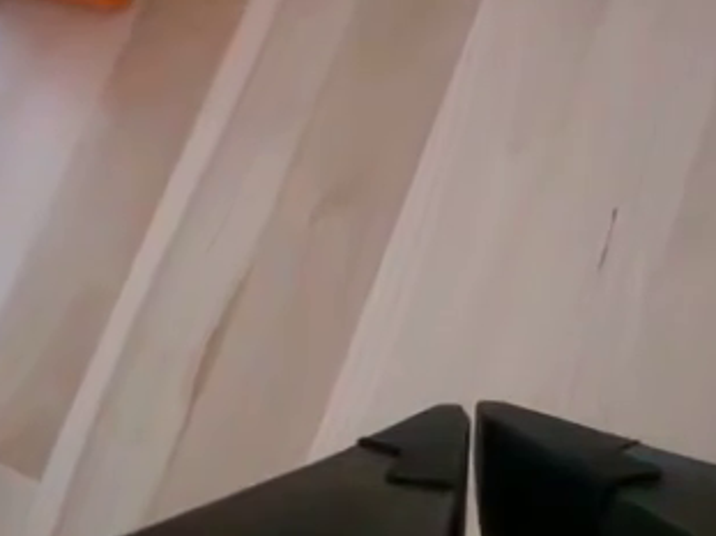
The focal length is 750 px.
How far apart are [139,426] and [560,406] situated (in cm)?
17.5

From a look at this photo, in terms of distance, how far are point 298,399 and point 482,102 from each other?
0.509 ft

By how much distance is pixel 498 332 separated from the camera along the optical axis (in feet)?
0.983

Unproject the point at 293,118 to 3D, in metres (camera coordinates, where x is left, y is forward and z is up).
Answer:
(0.030, 0.356, 0.070)

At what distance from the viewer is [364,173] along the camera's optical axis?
338mm

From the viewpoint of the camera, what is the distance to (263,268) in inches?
13.07

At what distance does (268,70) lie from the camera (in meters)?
0.369

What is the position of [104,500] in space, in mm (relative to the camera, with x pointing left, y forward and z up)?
(105, 308, -97)

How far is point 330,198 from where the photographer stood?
0.337 m

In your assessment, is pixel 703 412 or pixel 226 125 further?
pixel 226 125

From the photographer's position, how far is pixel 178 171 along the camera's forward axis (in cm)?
35.9

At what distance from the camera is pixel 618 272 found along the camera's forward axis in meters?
0.297

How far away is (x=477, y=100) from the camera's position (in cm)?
34.0

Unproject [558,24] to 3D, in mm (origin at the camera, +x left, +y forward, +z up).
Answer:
(-92, 345, 112)

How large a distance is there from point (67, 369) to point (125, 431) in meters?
0.042

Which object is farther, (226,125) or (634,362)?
(226,125)

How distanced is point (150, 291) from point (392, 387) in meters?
0.120

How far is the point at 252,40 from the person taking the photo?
0.377 metres

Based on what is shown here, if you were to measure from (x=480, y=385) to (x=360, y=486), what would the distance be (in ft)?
0.773

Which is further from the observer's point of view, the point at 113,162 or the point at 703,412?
the point at 113,162

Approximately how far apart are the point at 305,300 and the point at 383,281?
0.114 ft
